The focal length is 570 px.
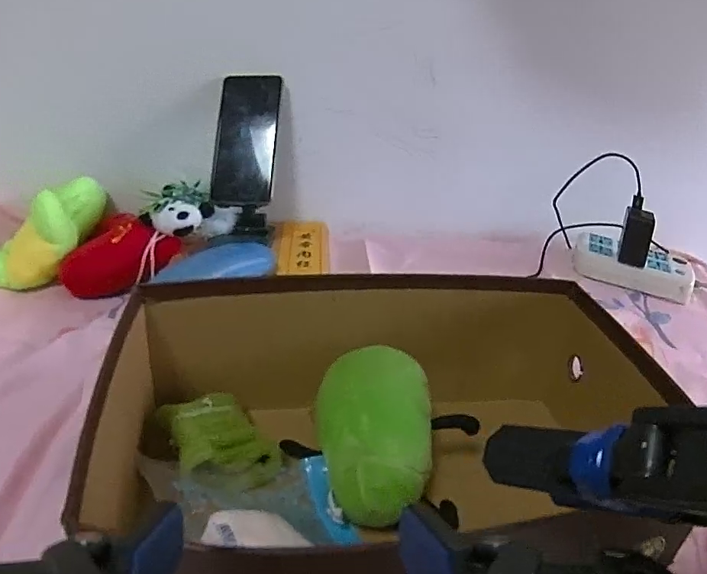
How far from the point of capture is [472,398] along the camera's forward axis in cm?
42.7

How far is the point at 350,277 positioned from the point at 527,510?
18.9 centimetres

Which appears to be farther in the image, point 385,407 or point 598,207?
point 598,207

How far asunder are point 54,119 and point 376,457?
0.60m

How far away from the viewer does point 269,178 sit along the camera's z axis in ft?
2.03

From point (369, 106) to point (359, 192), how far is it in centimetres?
11.0

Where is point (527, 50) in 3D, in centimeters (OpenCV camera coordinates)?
(21.5, -29.4, 63.4)

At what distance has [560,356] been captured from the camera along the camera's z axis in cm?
40.6

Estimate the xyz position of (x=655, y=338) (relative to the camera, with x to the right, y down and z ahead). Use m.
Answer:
(0.322, 0.043, 0.545)

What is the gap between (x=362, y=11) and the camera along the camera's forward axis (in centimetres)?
60.9

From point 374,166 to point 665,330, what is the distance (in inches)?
15.43

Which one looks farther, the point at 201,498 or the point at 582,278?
the point at 582,278

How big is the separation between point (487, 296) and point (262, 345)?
158 millimetres

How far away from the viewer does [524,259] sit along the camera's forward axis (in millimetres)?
694

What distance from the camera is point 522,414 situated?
1.375 ft

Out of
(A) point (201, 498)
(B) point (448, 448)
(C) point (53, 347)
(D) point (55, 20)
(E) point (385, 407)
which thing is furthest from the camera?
(D) point (55, 20)

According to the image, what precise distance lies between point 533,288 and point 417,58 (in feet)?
1.20

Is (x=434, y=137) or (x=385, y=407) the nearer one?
(x=385, y=407)

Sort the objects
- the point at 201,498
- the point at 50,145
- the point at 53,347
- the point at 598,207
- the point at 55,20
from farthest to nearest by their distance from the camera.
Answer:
the point at 598,207 → the point at 50,145 → the point at 55,20 → the point at 53,347 → the point at 201,498

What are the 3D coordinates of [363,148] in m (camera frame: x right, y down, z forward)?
(0.013, -0.170, 0.683)

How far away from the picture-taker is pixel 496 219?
2.398 ft

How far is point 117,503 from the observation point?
24.8 centimetres

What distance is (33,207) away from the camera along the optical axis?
0.52 metres
